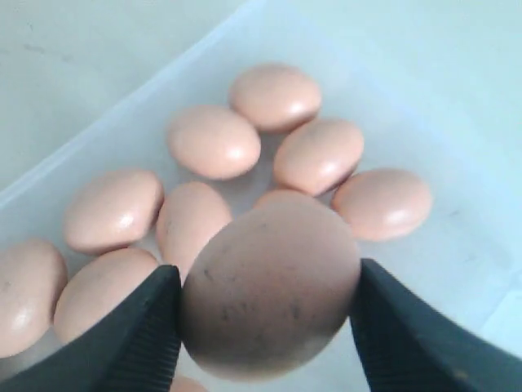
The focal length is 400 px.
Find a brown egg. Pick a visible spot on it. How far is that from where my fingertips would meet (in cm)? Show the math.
Where the fingertips would meet: at (264, 293), depth ≈ 12.0 cm
Brown egg: at (33, 271), depth ≈ 20.4 cm
Forward = object depth − fingertip depth = 20.4 − 12.0 = 8.4 cm
Right of the fingertips ≈ -11.5 cm
Down from the fingertips ≈ 1.2 cm
Straight-line distance = √(forward² + right² + down²) = √(8.4² + (-11.5)² + 1.2²) = 14.3 cm
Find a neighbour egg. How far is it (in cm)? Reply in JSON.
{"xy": [269, 289], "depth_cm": 9.2}
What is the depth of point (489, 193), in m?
0.280
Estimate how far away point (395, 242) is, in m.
0.263
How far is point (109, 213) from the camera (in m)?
0.214
